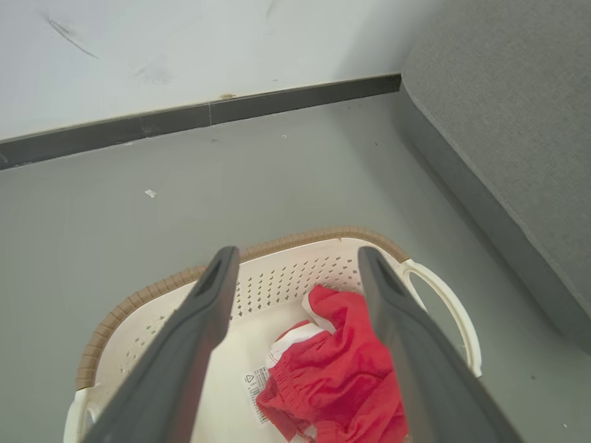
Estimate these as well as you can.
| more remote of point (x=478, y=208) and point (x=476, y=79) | point (x=478, y=208) |
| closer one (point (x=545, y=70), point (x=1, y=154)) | point (x=545, y=70) |
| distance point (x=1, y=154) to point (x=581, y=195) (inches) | 28.1 |
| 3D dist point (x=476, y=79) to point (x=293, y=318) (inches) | 15.0 |
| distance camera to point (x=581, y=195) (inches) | 12.1 |
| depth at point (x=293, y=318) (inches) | 14.7 |
